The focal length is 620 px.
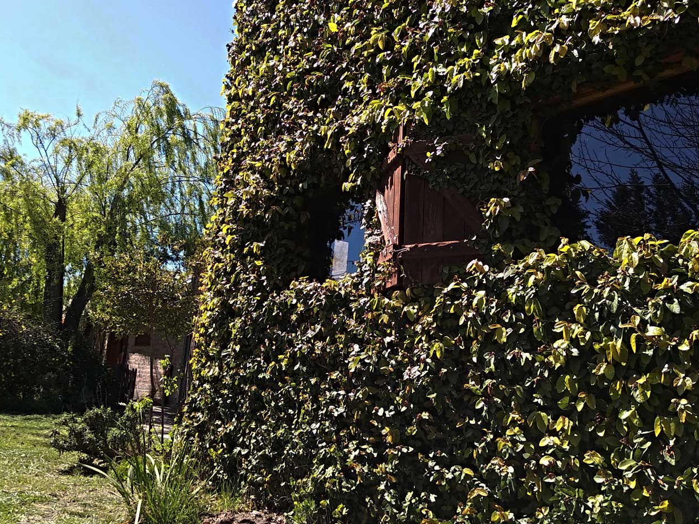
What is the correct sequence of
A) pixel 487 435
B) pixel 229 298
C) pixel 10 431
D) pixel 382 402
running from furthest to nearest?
pixel 10 431 > pixel 229 298 > pixel 382 402 > pixel 487 435

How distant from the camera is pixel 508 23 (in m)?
4.03

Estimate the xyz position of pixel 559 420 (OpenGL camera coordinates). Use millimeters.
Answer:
(1096, -828, -3275)

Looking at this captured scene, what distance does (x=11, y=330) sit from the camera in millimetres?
14307

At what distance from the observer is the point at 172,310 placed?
15331mm

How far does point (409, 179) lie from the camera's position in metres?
4.58

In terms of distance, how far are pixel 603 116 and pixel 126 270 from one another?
533 inches

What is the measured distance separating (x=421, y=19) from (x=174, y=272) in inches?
505

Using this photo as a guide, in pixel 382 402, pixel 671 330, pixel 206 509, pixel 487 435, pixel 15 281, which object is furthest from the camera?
pixel 15 281

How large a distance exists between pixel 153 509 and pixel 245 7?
17.8 feet

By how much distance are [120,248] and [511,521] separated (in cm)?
1555

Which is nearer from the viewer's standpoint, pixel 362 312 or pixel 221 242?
pixel 362 312

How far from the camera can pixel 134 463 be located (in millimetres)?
4925

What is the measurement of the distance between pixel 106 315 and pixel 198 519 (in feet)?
43.0

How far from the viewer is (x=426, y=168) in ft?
14.4

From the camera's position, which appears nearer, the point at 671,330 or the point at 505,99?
the point at 671,330

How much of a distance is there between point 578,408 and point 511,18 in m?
2.47

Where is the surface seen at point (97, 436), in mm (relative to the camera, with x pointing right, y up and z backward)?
(-2713, -1874, -6706)

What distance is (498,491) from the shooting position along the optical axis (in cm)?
353

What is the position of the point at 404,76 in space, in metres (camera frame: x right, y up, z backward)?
(0.42, 1.41, -4.67)

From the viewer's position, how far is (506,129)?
3.95 meters

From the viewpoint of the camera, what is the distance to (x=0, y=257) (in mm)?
17428

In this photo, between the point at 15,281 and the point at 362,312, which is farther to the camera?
the point at 15,281
